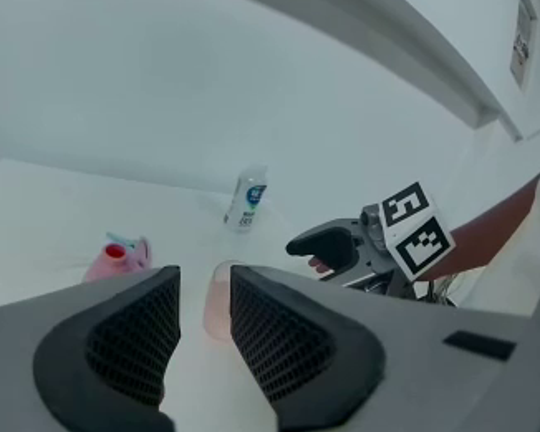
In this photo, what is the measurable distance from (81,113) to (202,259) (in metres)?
0.478

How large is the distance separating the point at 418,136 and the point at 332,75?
603 millimetres

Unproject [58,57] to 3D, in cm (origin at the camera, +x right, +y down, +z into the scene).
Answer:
(-49.8, -36.2, 37.5)

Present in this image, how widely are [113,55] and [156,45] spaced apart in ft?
0.372

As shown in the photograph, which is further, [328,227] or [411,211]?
[328,227]

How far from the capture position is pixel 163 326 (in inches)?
4.10

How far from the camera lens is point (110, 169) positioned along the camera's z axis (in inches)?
23.35

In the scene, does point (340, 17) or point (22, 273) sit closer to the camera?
point (22, 273)

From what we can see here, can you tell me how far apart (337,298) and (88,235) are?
1.537 feet

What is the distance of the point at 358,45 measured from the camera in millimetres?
710

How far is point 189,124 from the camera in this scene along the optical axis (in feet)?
2.042

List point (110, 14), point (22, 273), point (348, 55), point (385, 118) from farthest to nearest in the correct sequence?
point (385, 118) > point (348, 55) > point (110, 14) > point (22, 273)

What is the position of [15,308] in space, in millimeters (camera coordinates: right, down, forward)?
(-77, 37, 56)

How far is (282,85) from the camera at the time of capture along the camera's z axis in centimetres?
67.4

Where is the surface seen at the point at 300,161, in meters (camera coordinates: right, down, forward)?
(0.108, -0.183, 0.855)

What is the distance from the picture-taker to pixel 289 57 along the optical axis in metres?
0.634

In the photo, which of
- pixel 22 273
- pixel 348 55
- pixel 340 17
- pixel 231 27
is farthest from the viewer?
pixel 348 55

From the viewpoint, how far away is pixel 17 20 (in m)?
0.272

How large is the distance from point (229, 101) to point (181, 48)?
198 mm

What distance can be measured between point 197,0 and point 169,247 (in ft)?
1.954

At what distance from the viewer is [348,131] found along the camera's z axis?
2.881ft

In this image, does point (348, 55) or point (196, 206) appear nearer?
point (196, 206)

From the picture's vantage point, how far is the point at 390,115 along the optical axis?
93.1 centimetres
